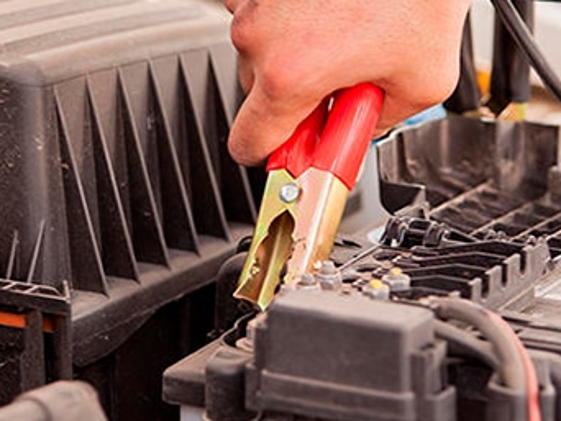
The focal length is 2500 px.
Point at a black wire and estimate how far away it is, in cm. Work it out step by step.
Location: (491, 333)
Opposite edges: (450, 298), (525, 390)
Size in pixels = √((525 - 450)² + (390 - 298)²) = 119 px
Physical size ≈ 4.6 cm
Depth = focal length · physical size / size in pixels = 2500 · 4.6 / 119 = 96.6 cm
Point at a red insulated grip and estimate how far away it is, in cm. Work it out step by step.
Location: (348, 131)
Opposite edges: (333, 172), (366, 84)
Size in pixels = √((366 - 333)² + (172 - 84)²) = 94 px
Physical size ≈ 4.3 cm
Depth = focal length · physical size / size in pixels = 2500 · 4.3 / 94 = 114.4 cm
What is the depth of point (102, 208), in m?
1.199
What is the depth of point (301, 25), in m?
1.099
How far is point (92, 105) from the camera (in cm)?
119.2
